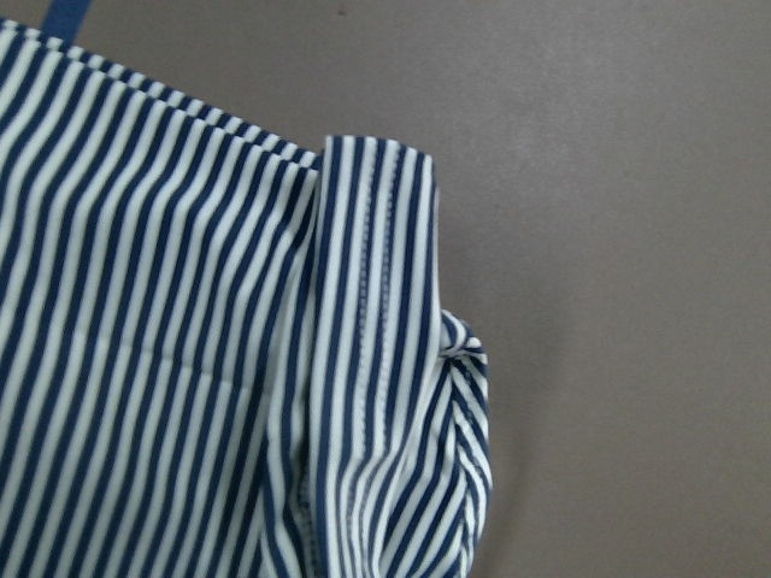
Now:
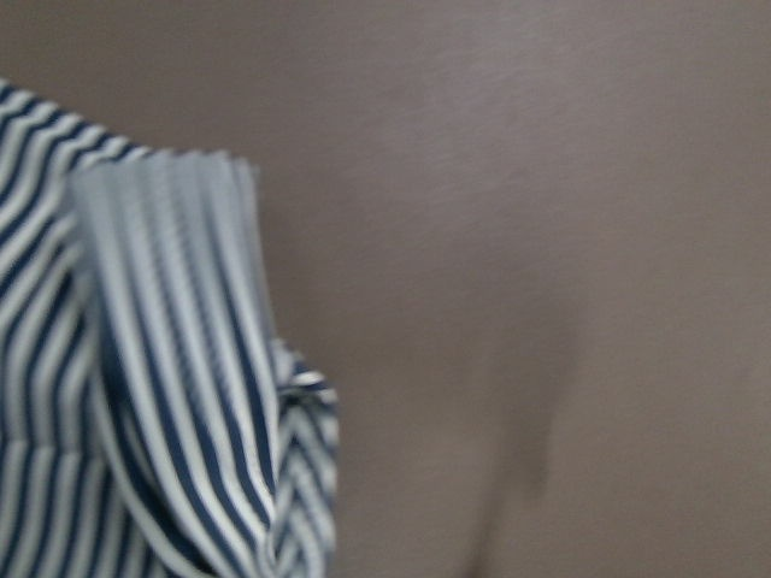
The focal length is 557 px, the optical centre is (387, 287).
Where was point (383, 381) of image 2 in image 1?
[530, 343]
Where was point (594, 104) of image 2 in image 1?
[707, 102]
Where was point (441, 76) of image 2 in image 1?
[575, 81]
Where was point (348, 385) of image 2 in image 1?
[501, 346]
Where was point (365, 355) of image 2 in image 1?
[515, 320]
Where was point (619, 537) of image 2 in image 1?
[738, 490]
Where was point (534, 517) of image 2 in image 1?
[661, 467]
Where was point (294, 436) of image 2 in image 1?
[454, 389]
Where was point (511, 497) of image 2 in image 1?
[641, 449]
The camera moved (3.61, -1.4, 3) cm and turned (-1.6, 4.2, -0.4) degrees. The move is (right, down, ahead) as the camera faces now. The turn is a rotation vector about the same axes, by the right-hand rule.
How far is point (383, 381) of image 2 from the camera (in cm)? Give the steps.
Same point in image 1: (530, 343)
Lens distortion: small
Corrected for the turn = (530, 343) rotated by (1.6, -4.2, 0.4) degrees = (487, 327)
Parallax in x = 487 − 383 = 104 px
Pixels from centre = 487 − 387 = 100 px
Depth = (focal length × move right − pixels from centre × move ahead) / parallax = (557 × 3.61 − 100 × 3) / 104 = (2010.77 − 300) / 104 = 1710.77 / 104 = 16.4 cm
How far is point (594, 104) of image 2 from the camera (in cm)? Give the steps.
Same point in image 1: (707, 102)
Lens distortion: small
Corrected for the turn = (707, 102) rotated by (1.6, -4.2, 0.4) degrees = (659, 94)
Parallax in x = 659 − 594 = 65 px
Pixels from centre = 659 − 387 = 272 px
Depth = (focal length × move right − pixels from centre × move ahead) / parallax = (557 × 3.61 − 272 × 3) / 65 = (2010.77 − 816) / 65 = 1194.77 / 65 = 18.4 cm
